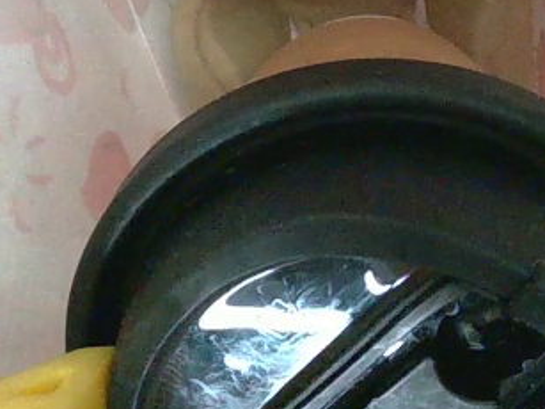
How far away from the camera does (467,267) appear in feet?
0.235

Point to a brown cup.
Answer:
(364, 43)

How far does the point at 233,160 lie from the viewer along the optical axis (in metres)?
0.085

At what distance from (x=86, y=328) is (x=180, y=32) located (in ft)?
0.388

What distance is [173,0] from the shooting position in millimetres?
197

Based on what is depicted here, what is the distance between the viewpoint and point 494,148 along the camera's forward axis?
82 mm

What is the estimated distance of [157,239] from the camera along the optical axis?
9.1 centimetres

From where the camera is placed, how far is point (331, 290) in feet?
0.253

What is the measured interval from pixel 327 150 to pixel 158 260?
24 mm

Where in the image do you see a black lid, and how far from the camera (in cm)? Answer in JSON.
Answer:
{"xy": [377, 299], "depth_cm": 7.7}

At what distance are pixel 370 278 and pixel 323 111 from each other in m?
0.020

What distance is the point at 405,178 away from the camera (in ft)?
0.252

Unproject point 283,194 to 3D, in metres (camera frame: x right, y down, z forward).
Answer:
(0.001, -0.001, 0.078)

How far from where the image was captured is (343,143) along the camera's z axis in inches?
3.22

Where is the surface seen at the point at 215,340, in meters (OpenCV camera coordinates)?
(-0.006, 0.015, 0.081)
